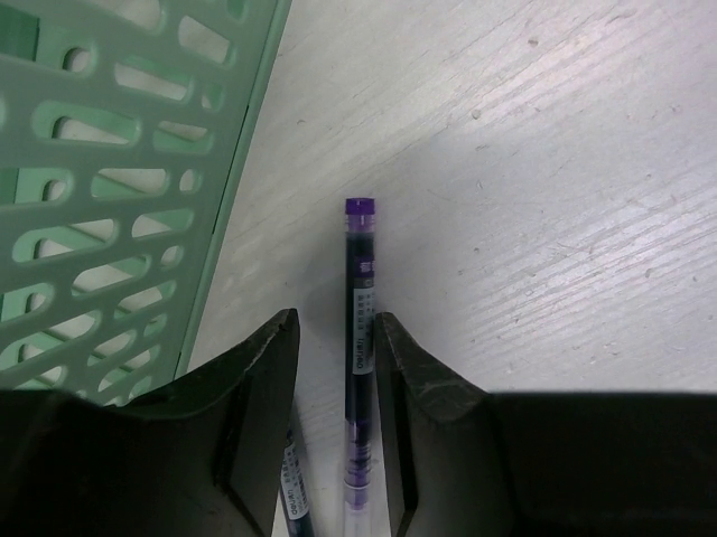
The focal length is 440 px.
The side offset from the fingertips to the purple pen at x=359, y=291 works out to 8 mm to the right.
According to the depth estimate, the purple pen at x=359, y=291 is 143 mm from the camera.
